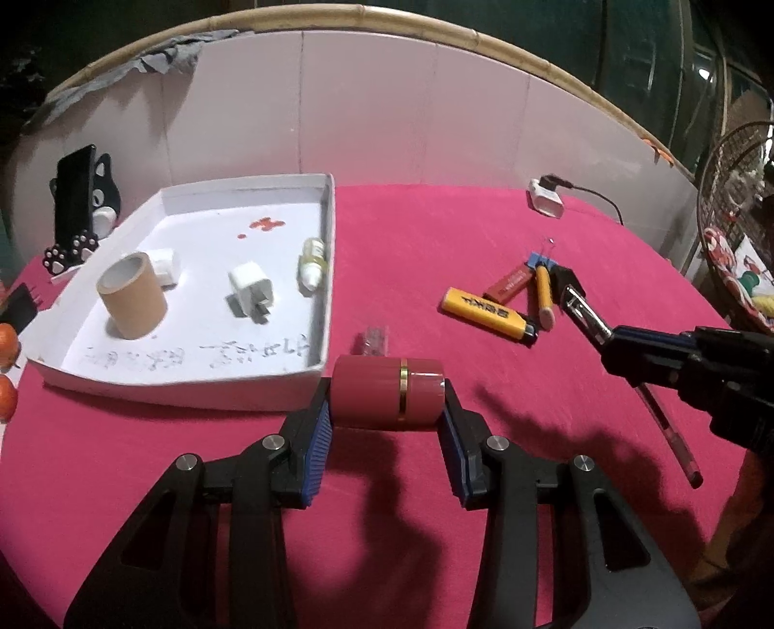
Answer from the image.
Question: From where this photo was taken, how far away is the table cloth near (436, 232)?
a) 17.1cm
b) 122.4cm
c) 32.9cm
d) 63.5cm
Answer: c) 32.9cm

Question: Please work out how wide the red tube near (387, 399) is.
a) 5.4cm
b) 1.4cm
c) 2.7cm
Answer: c) 2.7cm

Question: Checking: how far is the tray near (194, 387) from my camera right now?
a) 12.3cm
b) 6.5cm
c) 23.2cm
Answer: a) 12.3cm

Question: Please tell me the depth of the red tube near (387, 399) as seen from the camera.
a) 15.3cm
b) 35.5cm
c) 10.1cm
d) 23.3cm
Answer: c) 10.1cm

